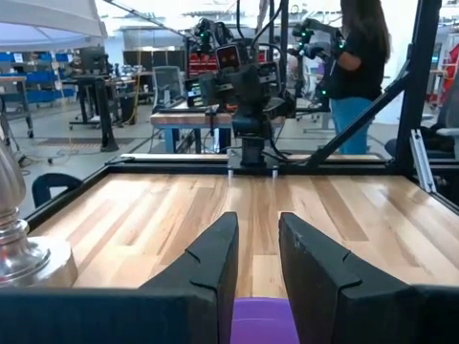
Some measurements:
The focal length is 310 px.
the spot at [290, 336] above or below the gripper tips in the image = below
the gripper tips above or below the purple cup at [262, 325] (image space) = above
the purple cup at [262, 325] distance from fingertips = 103 mm
